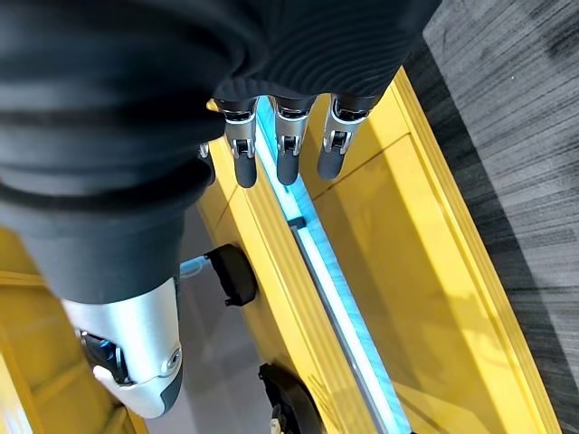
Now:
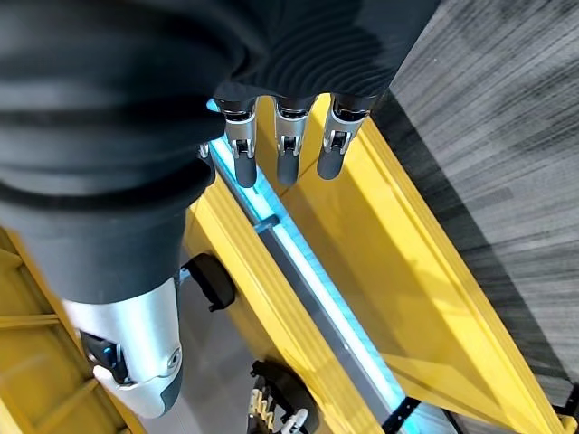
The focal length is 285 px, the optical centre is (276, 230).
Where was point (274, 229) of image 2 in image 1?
[299, 232]
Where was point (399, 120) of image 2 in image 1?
[459, 137]
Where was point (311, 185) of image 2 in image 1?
[348, 192]
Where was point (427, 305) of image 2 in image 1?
[457, 341]
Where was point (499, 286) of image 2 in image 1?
[540, 335]
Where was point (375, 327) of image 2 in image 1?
[392, 353]
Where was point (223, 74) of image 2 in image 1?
on the gripper
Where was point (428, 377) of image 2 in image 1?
[441, 417]
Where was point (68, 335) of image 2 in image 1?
hidden
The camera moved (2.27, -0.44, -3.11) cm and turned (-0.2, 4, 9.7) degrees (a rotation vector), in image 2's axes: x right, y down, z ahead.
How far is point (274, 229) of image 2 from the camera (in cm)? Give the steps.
In image 1: (299, 232)
Lens distortion: small
With the camera's turn undone = (299, 232) rotated by (0.2, -4, -9.7) degrees = (279, 229)
Shift in x = 279 - 274 = 5 px, too small to triangulate
Depth ≈ 109.0 cm
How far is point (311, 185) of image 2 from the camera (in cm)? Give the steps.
In image 1: (348, 192)
Lens distortion: small
With the camera's turn undone = (348, 192) rotated by (0.2, -4, -9.7) degrees = (320, 182)
Shift in x = 320 - 311 = 9 px, too small to triangulate
Depth ≈ 78.3 cm
